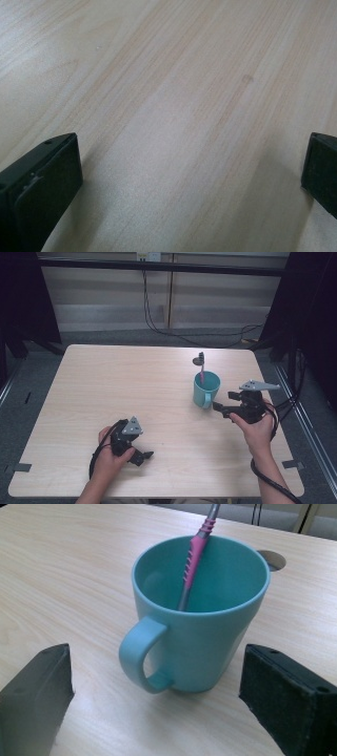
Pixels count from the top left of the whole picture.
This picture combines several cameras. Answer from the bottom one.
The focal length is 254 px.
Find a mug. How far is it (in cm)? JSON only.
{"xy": [198, 615], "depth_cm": 13.6}
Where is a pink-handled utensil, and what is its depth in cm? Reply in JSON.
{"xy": [196, 553], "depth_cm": 18.3}
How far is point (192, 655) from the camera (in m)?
0.167
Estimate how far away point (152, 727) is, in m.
0.204
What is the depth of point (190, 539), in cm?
19.1
